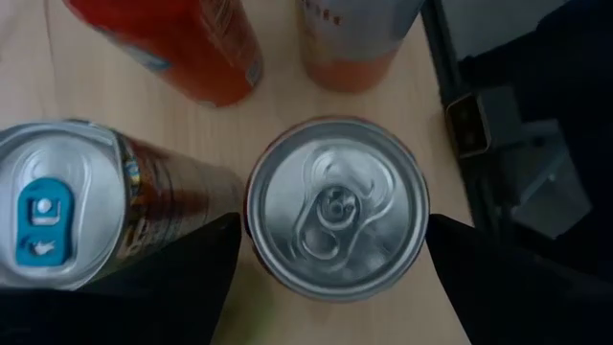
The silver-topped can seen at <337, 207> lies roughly 16 millimeters from the fingertips.
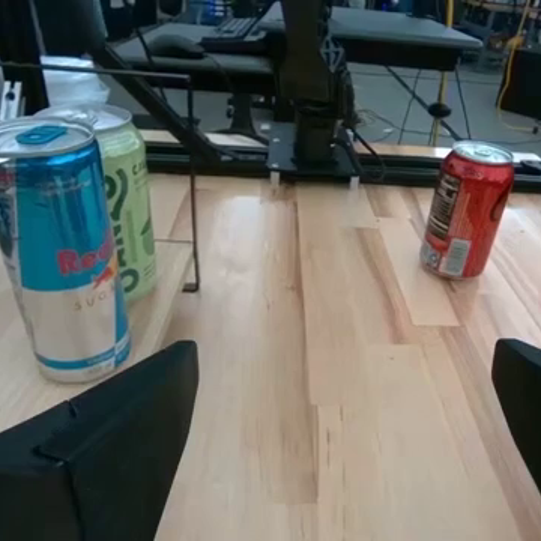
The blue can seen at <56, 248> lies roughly 172 millimeters from the fingertips.
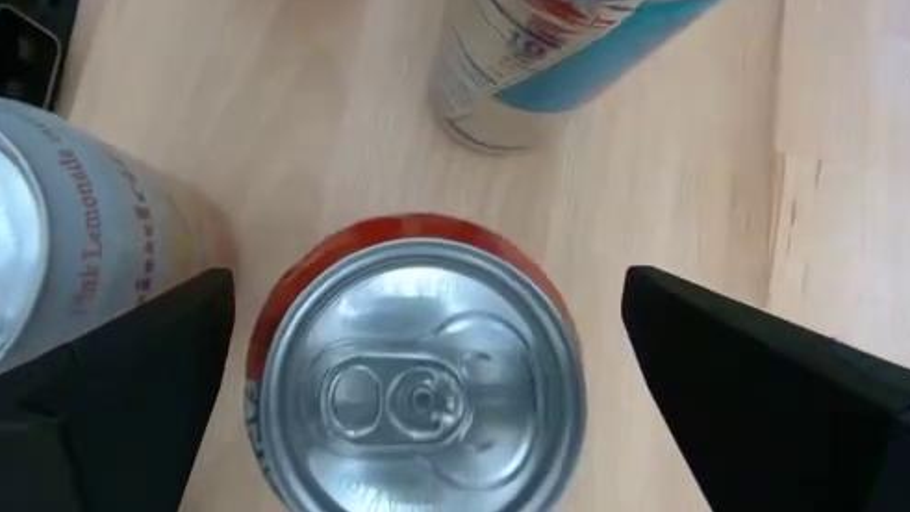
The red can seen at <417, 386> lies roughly 18 millimeters from the fingertips.
